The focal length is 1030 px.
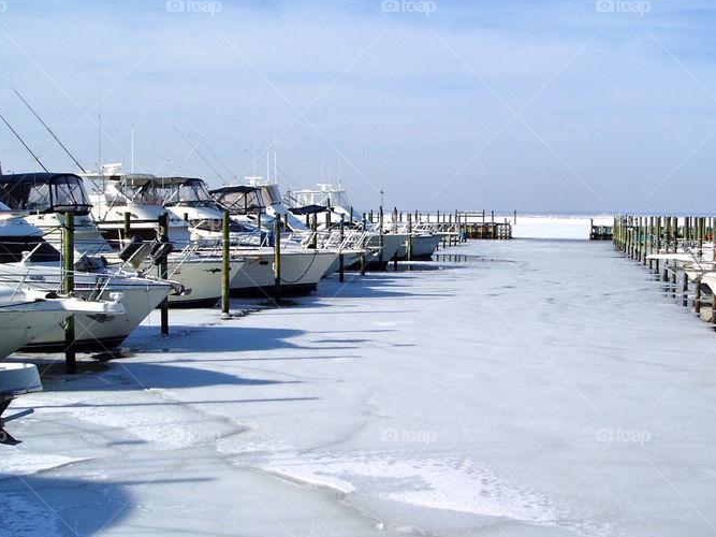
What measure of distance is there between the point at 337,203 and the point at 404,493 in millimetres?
49448

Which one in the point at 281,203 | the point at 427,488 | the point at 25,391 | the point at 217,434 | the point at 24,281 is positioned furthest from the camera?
the point at 281,203

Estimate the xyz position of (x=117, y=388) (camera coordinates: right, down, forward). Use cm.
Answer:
(-269, 134, 1163)

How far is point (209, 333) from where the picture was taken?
683 inches

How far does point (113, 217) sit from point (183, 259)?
733cm

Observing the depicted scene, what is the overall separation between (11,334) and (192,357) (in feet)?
10.5

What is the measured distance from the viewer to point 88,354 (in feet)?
46.4

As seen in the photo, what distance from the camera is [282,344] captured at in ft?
52.3

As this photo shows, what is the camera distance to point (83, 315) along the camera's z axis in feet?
43.4

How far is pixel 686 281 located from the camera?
2436 centimetres

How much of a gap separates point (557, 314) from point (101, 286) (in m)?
10.2

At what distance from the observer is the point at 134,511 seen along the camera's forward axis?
697cm

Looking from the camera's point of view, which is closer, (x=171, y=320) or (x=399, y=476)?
(x=399, y=476)

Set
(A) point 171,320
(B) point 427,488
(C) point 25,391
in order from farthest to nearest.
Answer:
(A) point 171,320 > (B) point 427,488 > (C) point 25,391

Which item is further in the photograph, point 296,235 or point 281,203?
point 281,203

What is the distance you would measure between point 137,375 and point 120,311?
41.3 inches

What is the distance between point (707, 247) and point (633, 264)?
15.1 m

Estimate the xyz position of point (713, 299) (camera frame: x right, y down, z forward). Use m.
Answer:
(6.98, 0.60, 20.08)

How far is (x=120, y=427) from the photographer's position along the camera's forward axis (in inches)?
375

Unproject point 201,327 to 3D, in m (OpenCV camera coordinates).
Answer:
(-2.78, 1.04, 18.38)

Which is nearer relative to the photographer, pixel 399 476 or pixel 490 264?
pixel 399 476

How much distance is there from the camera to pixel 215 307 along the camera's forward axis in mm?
22242

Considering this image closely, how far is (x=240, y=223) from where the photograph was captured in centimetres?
3188
